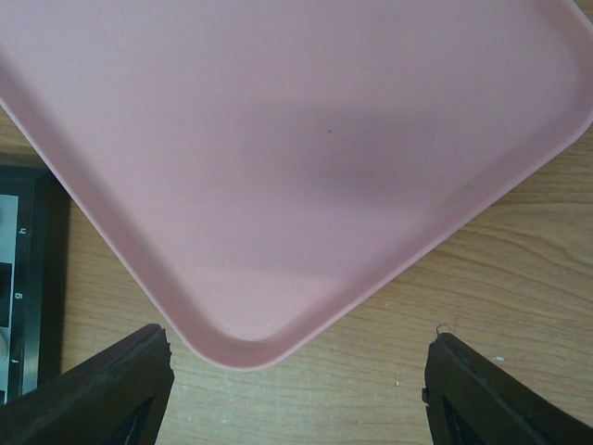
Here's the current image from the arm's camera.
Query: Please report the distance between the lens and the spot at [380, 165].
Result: About 16.9 centimetres.
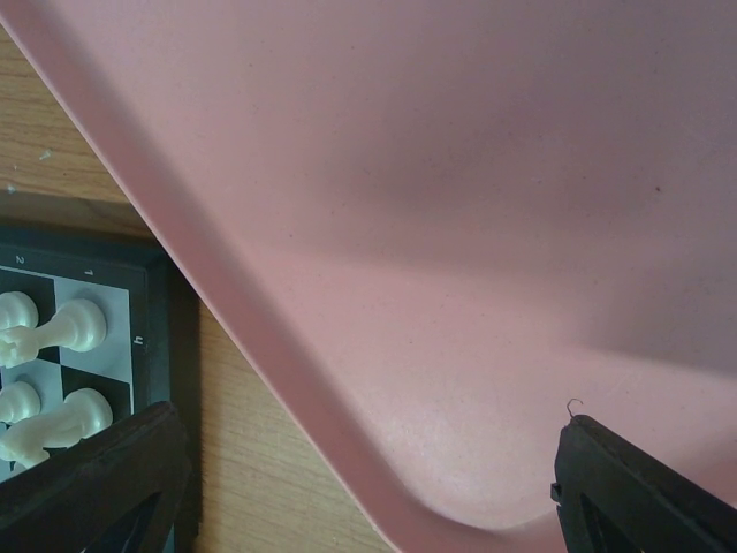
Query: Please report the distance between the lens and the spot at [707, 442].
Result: About 11.1 centimetres.
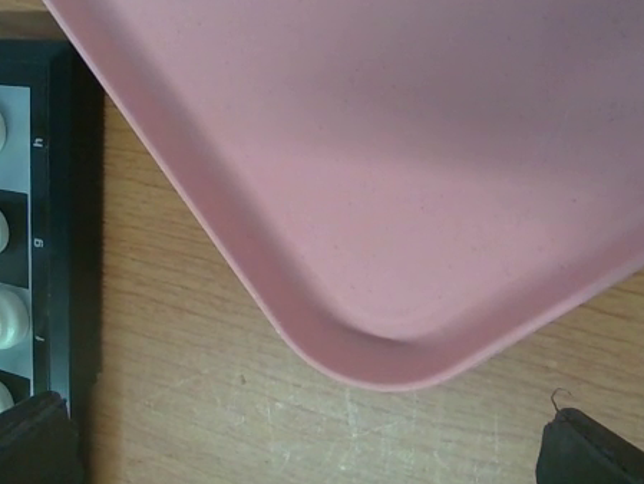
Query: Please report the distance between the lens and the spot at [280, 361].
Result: About 17.1 centimetres.
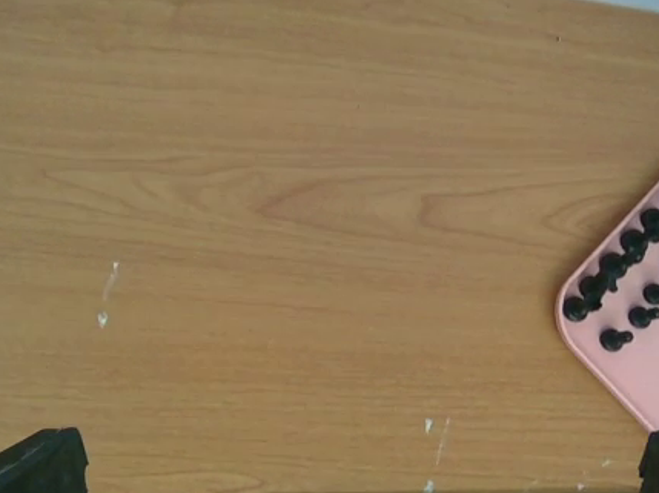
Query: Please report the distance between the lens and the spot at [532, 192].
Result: About 42.6 centimetres.
